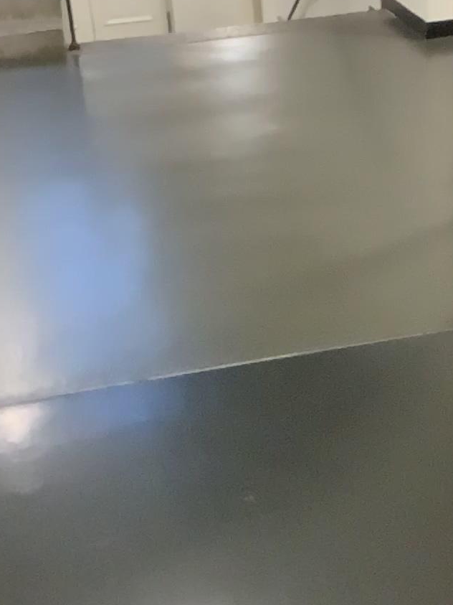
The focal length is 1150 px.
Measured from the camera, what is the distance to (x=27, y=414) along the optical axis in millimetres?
2897

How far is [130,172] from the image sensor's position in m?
4.47

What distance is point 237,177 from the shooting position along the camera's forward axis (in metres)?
4.29

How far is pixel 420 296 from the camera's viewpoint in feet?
10.7

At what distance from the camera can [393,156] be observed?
171 inches

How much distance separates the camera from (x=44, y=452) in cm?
273

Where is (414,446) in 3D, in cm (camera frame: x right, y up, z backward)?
(42, -32, -258)

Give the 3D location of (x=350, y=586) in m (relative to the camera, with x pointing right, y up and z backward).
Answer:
(0.23, -0.53, -2.19)

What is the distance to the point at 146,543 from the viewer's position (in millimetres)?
2377

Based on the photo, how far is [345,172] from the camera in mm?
4228

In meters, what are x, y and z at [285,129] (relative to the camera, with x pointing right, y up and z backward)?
(0.25, 0.72, -4.75)

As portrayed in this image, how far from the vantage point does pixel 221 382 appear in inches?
116
